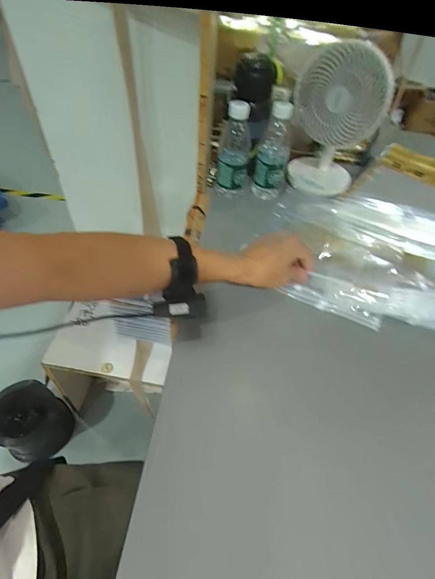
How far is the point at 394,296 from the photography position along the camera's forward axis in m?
0.488

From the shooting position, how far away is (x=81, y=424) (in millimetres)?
996

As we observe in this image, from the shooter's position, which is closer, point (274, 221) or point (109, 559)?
point (109, 559)

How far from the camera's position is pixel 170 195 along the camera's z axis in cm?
101.6

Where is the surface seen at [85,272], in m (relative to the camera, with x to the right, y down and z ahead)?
(-0.142, -0.018, 0.345)

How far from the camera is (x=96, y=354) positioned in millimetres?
829

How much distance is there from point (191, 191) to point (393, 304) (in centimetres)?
70.9

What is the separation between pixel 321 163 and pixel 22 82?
0.642 meters

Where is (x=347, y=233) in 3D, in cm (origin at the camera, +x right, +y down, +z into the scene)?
(23.2, -10.0, 57.2)

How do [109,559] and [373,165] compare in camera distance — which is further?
[373,165]

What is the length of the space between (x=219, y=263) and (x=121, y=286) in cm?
12.6

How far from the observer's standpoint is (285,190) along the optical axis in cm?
65.8

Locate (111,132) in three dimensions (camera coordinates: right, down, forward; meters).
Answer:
(-0.227, -0.335, 0.685)

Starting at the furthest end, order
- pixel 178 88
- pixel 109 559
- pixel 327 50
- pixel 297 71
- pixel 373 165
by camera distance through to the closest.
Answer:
pixel 373 165
pixel 297 71
pixel 327 50
pixel 178 88
pixel 109 559

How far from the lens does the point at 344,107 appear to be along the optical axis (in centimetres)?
57.1

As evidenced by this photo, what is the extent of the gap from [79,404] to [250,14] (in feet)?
3.685

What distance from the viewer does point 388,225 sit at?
1.943ft

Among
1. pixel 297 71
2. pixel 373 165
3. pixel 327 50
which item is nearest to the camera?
pixel 327 50

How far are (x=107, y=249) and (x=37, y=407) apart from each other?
0.763 metres

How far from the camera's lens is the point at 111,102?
22.18 inches

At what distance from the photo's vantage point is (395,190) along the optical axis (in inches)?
25.29

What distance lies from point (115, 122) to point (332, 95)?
415 mm
